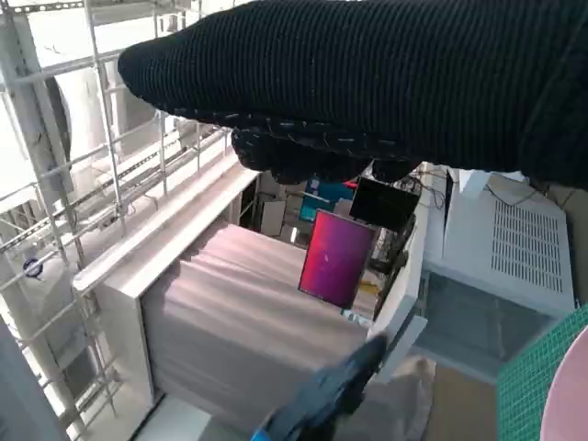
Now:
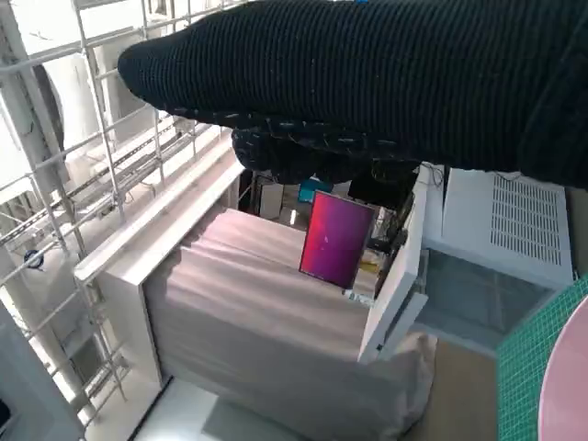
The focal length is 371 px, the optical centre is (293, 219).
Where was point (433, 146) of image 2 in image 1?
on the gripper
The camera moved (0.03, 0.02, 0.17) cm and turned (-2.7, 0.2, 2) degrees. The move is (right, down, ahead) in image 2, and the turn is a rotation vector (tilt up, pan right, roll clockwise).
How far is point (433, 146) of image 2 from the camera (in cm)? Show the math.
In image 1: it moves with the camera, so can't triangulate
Depth ≈ 7.0 cm
